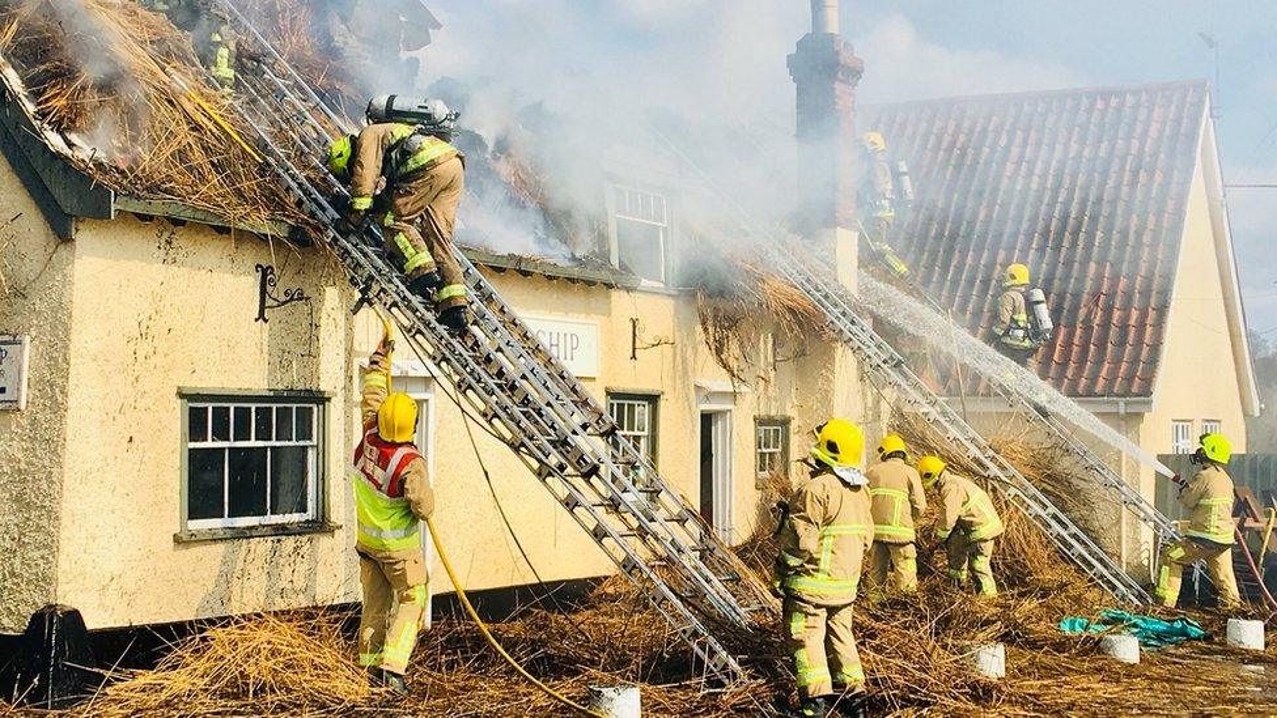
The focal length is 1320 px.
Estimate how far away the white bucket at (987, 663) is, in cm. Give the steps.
Endpoints: (962, 657), (1006, 657)
Physical size ≈ 30.3 cm
Size in pixels = 1006 − 962 = 44 px
Depth = focal length × physical size ÷ size in pixels = 1320 × 30.3 ÷ 44 = 909.0 cm
